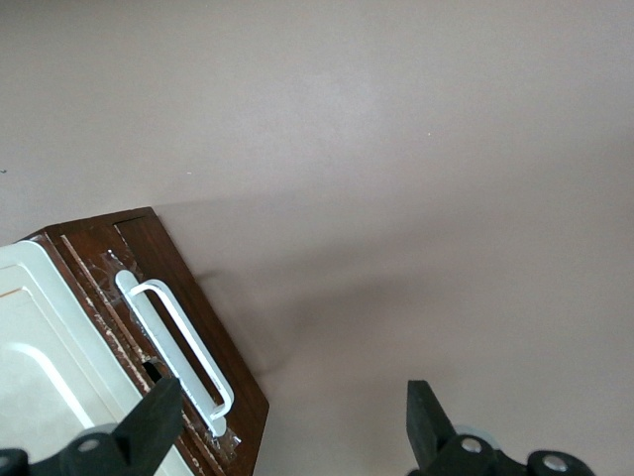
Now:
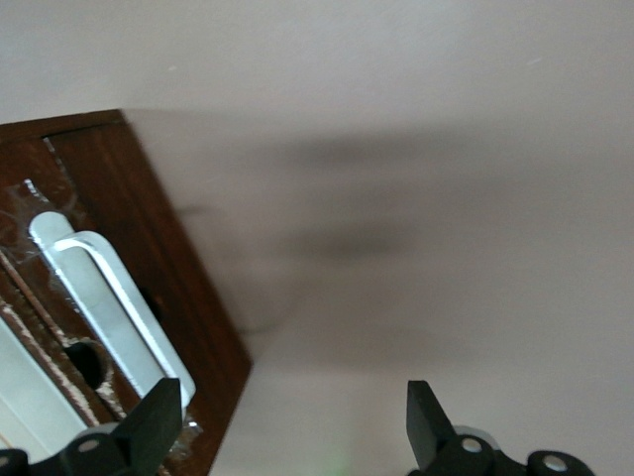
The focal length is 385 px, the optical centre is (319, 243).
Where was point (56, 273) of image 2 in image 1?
[133, 310]
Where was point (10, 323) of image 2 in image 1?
[109, 343]
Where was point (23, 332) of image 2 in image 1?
[118, 349]
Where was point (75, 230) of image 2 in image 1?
[140, 282]
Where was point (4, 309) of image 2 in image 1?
[107, 332]
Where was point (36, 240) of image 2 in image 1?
[119, 287]
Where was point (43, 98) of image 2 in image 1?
[93, 208]
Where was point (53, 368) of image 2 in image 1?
[138, 376]
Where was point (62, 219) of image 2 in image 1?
[132, 275]
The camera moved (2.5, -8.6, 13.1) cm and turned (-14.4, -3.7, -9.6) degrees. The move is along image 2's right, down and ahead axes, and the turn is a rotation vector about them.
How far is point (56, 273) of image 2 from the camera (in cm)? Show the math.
Same point in image 1: (133, 310)
Lens distortion: small
Without the rotation = (133, 310) rotated by (14.4, 3.7, 9.6) degrees = (163, 183)
Disparity in x = 163 − 56 = 107 px
Pixels from centre = 163 − 319 = -156 px
Depth = (focal length × move right − pixels from centre × move ahead) ÷ disparity = (385 × 2.5 − (-156) × 13.1) ÷ 107 = (962.5 − (-2043.6)) ÷ 107 = 3006.1 ÷ 107 = 28.1 cm
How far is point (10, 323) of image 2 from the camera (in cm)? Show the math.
Same point in image 1: (109, 343)
Lens distortion: small
Without the rotation = (109, 343) rotated by (14.4, 3.7, 9.6) degrees = (139, 211)
Disparity in x = 139 − 10 = 129 px
Pixels from centre = 139 − 319 = -180 px
Depth = (focal length × move right − pixels from centre × move ahead) ÷ disparity = (385 × 2.5 − (-180) × 13.1) ÷ 129 = (962.5 − (-2358)) ÷ 129 = 3320.5 ÷ 129 = 25.7 cm
